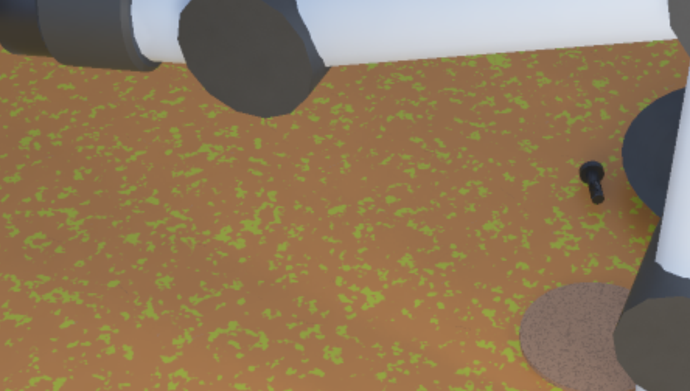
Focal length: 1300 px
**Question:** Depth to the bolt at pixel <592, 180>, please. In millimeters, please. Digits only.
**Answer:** 969

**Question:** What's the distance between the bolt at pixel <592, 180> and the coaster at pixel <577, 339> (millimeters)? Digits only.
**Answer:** 158

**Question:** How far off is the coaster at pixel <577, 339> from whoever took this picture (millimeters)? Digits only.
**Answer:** 857

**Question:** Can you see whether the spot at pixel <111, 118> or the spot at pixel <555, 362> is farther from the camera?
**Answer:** spot at pixel <111, 118>

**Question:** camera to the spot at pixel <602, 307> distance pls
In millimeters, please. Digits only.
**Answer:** 878

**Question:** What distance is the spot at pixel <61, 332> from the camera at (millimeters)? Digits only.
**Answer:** 894

